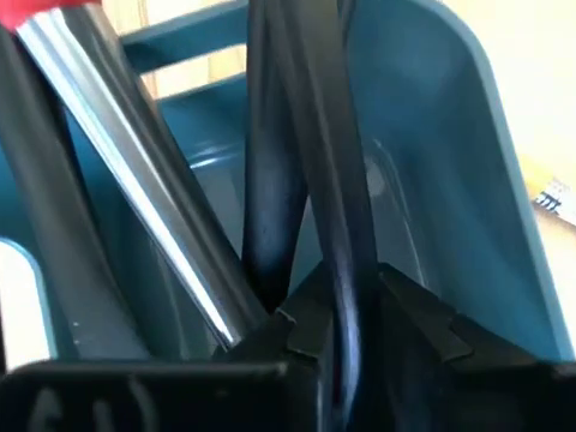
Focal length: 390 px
is point [226, 124] more distant from the lens than point [54, 76]
(yes/no) Answer: yes
is point [376, 283] more distant from the lens than point [563, 174]
(yes/no) Answer: no
is point [523, 127] more distant from the lens than point [461, 99]
(yes/no) Answer: yes
distance camera point [382, 163]
[cm] Reply in plain English. Answer: 15.7 centimeters from the camera.
So how far is point [461, 99] from point [563, 174]? [cm] Reply in plain English. Answer: About 8.9 centimeters.
